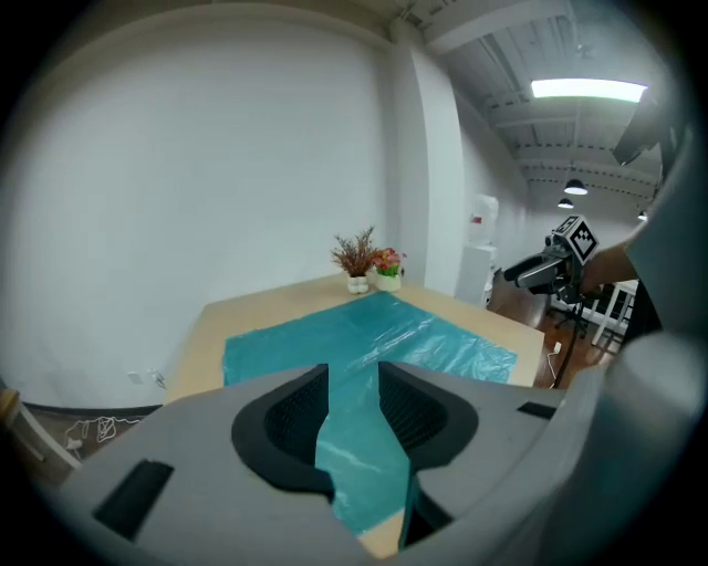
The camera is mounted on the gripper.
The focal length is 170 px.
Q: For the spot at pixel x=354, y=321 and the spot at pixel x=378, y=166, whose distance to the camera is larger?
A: spot at pixel x=378, y=166
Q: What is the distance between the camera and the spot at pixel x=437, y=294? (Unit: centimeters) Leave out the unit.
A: 68.6
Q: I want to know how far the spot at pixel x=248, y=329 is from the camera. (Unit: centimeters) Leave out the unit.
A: 50.5
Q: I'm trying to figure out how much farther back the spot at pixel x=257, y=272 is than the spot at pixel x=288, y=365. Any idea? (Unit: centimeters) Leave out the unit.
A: 43.2
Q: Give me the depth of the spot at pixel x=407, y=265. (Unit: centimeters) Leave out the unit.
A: 124.5
